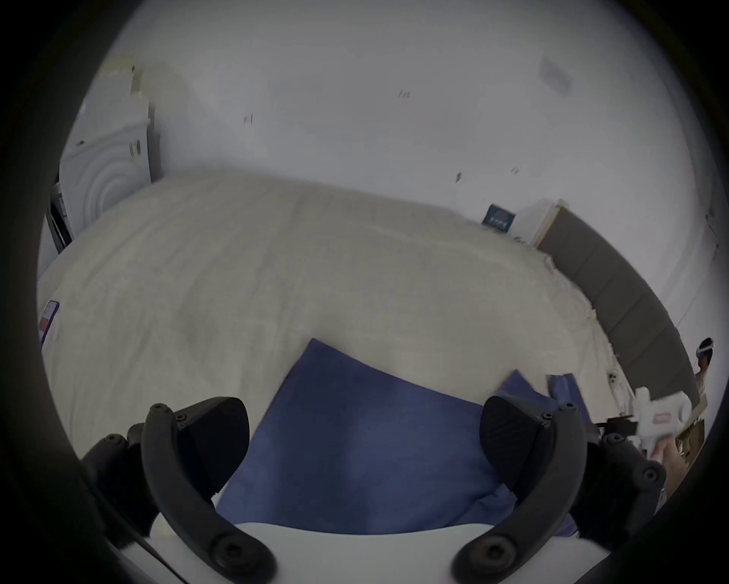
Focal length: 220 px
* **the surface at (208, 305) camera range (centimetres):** 26.5
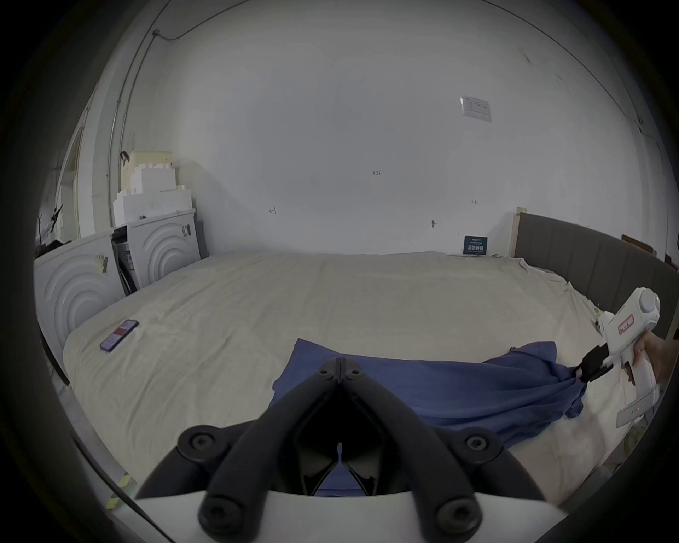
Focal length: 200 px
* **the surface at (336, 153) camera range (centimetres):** 101.2
